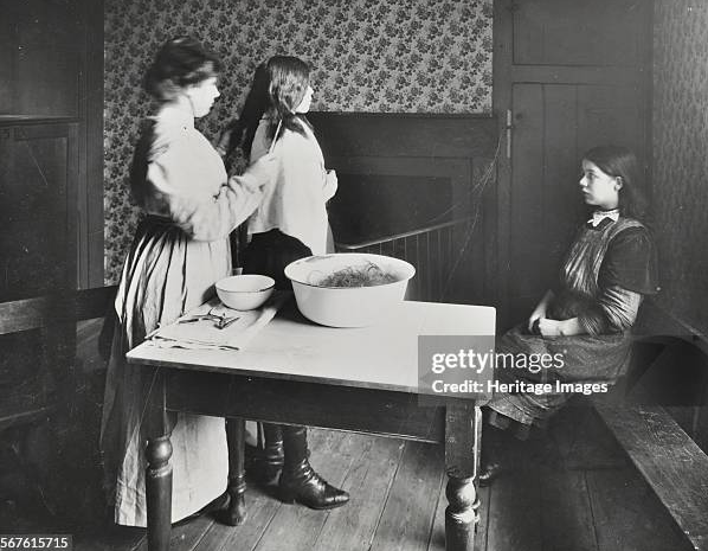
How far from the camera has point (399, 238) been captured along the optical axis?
174 centimetres

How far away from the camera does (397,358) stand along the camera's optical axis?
1.30 meters

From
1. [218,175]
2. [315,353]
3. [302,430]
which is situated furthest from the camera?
[302,430]

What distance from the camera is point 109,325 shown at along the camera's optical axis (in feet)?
5.33

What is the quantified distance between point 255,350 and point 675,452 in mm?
1004

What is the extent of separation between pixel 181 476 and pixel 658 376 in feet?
4.06

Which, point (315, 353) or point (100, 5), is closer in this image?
point (315, 353)

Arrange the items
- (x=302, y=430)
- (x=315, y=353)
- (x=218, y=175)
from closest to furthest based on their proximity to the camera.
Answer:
(x=315, y=353) < (x=218, y=175) < (x=302, y=430)

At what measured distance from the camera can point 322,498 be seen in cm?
187

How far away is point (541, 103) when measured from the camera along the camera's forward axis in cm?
171

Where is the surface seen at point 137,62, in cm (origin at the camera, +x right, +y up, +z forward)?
(-48, 48, 156)

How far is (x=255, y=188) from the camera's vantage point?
5.34 ft

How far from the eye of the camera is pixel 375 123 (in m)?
1.74

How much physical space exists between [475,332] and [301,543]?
72 cm

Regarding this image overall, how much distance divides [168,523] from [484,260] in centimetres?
96

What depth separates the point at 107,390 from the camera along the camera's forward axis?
166cm

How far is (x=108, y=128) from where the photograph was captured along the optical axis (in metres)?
1.58

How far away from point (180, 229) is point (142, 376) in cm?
34

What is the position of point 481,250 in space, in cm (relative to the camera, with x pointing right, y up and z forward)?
(32, 6, 176)

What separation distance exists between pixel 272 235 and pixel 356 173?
28 centimetres

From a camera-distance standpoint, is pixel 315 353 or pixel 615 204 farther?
pixel 615 204

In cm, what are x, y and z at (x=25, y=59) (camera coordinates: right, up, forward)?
(-72, 47, 153)
